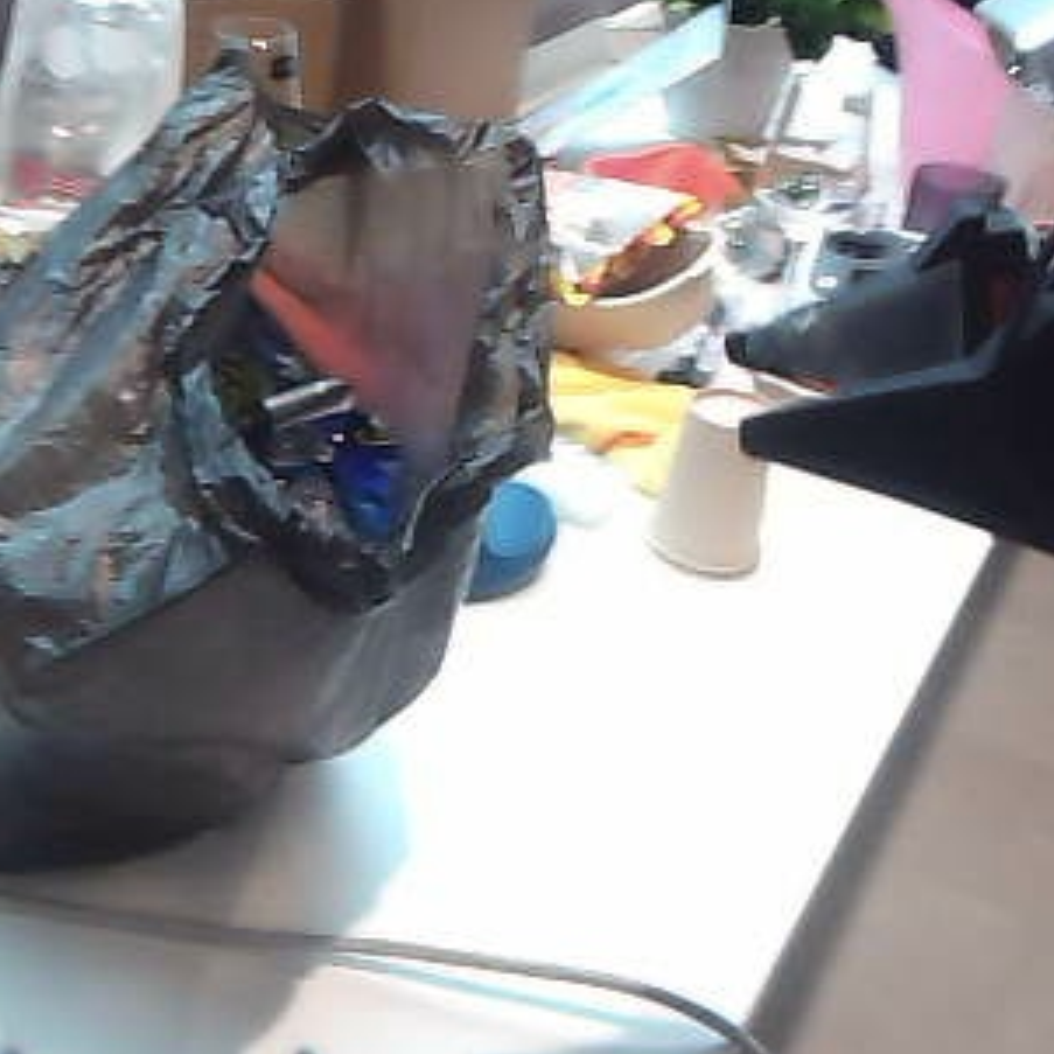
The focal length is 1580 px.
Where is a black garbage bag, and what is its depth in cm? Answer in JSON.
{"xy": [103, 611], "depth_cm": 56.7}
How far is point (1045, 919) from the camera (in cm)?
183.6
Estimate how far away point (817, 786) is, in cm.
82.8
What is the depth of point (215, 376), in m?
0.609
